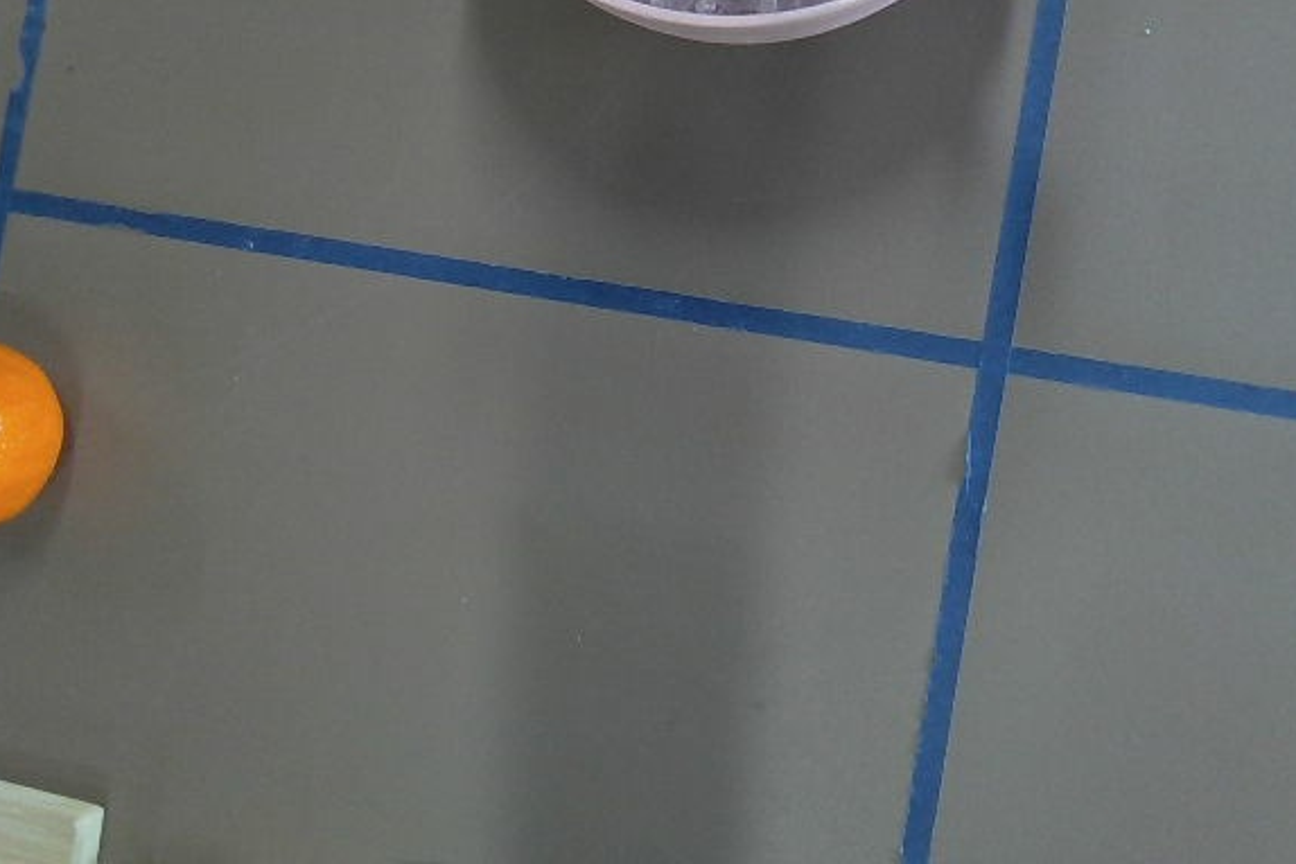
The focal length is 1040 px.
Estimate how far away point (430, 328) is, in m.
0.402
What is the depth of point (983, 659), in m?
0.370
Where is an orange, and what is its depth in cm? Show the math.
Location: (5, 400)
Endpoints: (7, 348), (7, 519)
Span in pixels = 519 − 348 = 171 px
Actual span ≈ 6.5 cm
Depth = focal length × actual span ÷ span in pixels = 1040 × 6.5 ÷ 171 = 39.5 cm
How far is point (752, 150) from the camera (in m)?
0.391
